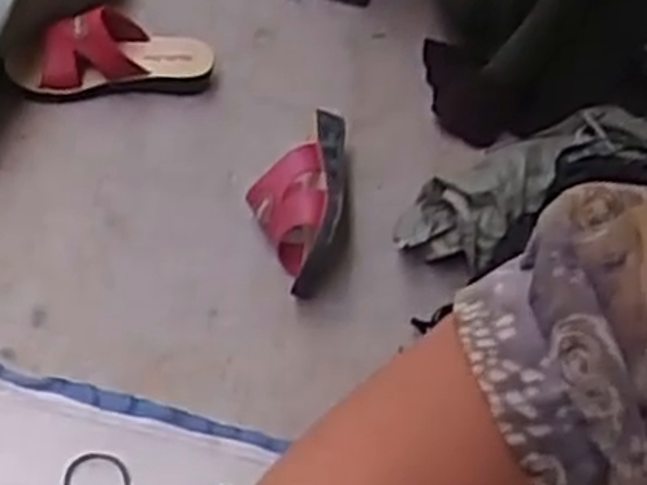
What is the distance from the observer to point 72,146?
1.112 meters

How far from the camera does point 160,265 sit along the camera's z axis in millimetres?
1045

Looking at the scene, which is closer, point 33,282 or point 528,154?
point 33,282

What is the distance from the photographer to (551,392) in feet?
1.108

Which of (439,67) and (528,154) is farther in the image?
(439,67)

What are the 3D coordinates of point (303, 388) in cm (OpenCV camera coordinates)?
(-2.1, 14.3, 100.4)

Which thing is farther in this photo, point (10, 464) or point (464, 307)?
point (10, 464)

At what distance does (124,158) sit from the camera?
1.117 m

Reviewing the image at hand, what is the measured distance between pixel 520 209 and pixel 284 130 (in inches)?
11.17

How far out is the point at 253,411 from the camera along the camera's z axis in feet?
3.260

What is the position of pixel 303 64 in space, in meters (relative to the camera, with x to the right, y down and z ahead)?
(-0.026, -0.218, 1.265)

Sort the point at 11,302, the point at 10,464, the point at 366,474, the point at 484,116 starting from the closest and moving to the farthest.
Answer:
the point at 366,474
the point at 10,464
the point at 11,302
the point at 484,116

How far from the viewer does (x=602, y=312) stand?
338 millimetres

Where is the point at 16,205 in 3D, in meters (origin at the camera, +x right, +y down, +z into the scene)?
(-0.325, -0.040, 1.053)

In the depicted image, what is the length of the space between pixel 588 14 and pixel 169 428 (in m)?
0.676

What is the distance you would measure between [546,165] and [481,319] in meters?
0.788

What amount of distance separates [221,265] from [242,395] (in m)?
0.146

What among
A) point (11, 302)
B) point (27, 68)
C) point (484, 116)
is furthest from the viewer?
point (484, 116)

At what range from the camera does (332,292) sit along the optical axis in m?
1.040

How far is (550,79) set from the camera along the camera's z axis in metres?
1.259

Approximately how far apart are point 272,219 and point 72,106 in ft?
0.926

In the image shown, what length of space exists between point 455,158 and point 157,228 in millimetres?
361

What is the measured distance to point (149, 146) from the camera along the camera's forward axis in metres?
1.134
